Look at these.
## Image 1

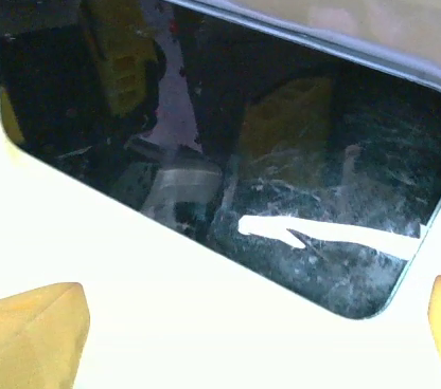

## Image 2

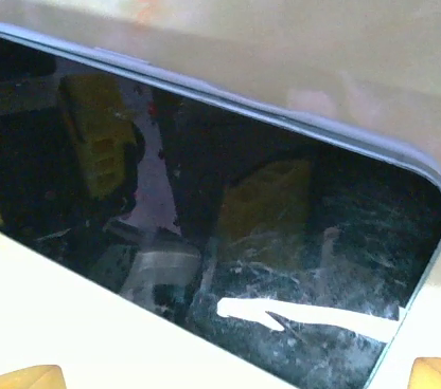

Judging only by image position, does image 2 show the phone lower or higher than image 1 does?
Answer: lower
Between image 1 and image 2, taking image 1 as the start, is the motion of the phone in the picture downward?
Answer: yes
